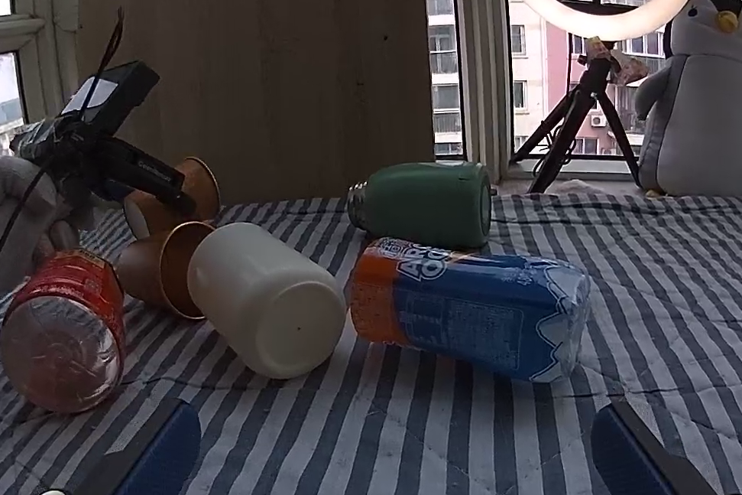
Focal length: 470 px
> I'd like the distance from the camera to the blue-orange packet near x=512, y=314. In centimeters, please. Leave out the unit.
22.1
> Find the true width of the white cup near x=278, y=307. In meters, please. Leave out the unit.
0.066
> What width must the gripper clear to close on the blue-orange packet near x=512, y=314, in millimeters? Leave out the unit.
56
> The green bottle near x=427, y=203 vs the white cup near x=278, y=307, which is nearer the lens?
white cup
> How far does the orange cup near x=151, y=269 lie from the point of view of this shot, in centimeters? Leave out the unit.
30.9
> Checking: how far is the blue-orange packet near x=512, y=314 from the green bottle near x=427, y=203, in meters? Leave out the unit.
0.195
